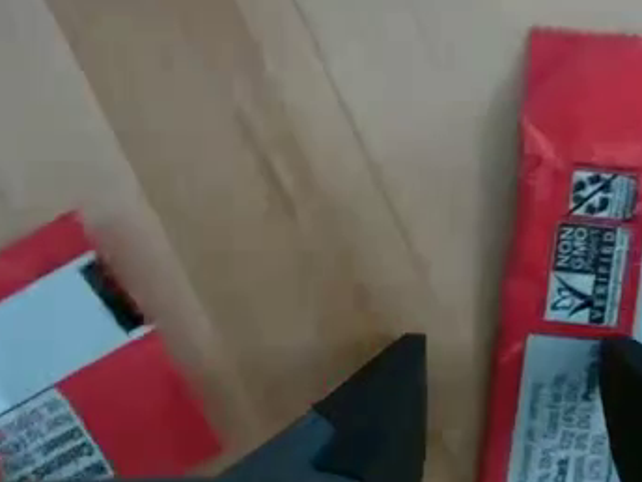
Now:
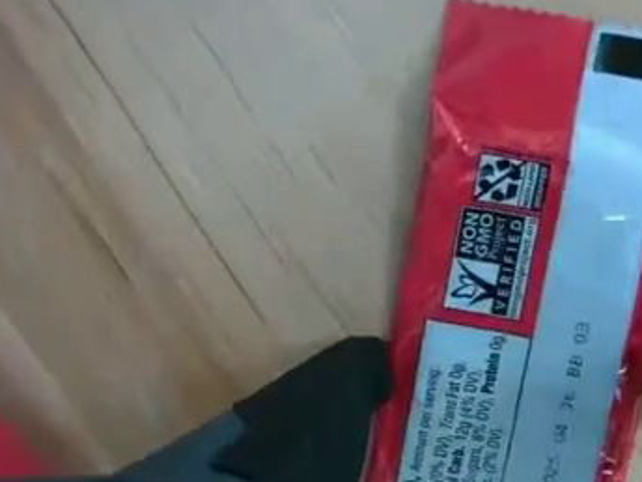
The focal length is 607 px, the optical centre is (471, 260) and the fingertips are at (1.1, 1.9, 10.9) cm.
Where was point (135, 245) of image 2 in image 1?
[309, 190]
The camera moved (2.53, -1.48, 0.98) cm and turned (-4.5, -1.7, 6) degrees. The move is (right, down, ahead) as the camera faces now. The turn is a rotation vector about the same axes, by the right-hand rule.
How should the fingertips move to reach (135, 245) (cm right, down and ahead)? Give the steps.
In image 1: (309, 190)
Lens distortion: small
With the camera's turn undone = (309, 190) rotated by (4.5, 1.7, -6) degrees = (318, 159)
Parallax in x = 318 − 135 = 183 px
Pixels from centre = 318 − 471 = -153 px
Depth = (focal length × move right − pixels from centre × move ahead) / parallax = (607 × 2.53 − (-153) × 0.98) / 183 = (1535.71 − (-149.94)) / 183 = 1685.65 / 183 = 9.2 cm
Right of the camera = (x − centre x) × depth / focal length = (135 − 471) × 9.2 / 607 = -5.1 cm
Down from the camera = (y − centre y) × depth / focal length = (245 − 260) × 9.2 / 607 = -0.2 cm
Offset = (right, down, depth) − fingertips = (-5.1, -0.2, 9.2) − (1.1, 1.9, 10.9) = (-6.2, -2.1, -1.7) cm
Between the fingers? no
